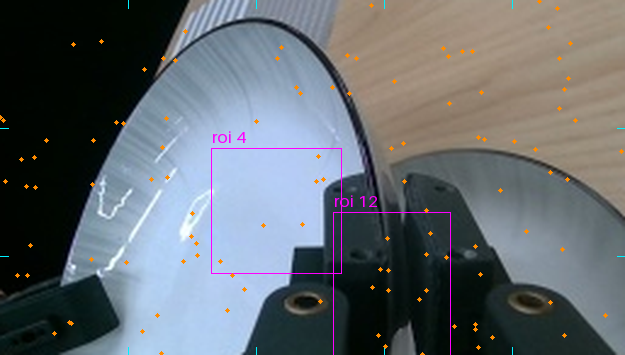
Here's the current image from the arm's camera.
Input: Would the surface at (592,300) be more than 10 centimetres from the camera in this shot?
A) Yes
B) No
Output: A
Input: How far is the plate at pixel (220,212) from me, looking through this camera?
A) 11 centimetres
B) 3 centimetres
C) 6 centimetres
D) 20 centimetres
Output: D
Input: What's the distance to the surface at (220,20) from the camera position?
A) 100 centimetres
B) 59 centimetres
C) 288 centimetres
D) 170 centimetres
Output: B
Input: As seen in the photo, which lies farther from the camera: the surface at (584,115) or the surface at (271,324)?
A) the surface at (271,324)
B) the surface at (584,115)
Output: B
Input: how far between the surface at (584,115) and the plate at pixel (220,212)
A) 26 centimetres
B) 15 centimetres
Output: B
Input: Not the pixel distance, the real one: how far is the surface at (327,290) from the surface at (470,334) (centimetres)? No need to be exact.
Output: 2 centimetres.
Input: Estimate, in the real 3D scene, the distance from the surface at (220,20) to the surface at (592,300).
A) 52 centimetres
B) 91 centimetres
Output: A
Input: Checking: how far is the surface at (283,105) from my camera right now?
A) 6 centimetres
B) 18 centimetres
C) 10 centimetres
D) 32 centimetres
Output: B
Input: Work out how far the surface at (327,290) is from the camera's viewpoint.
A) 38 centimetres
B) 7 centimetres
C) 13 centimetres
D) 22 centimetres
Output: B
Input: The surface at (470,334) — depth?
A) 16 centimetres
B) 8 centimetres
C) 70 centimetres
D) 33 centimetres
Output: B
